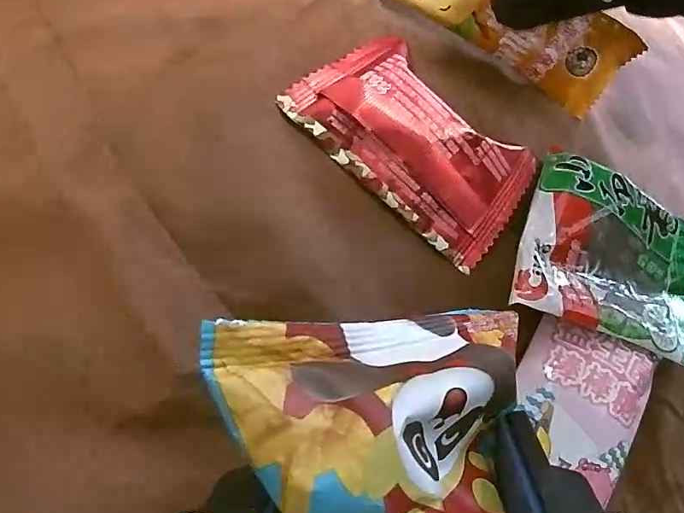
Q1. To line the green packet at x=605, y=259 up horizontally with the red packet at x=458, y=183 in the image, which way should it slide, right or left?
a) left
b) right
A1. a

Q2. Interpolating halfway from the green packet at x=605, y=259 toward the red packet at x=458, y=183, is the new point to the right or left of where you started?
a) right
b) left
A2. b

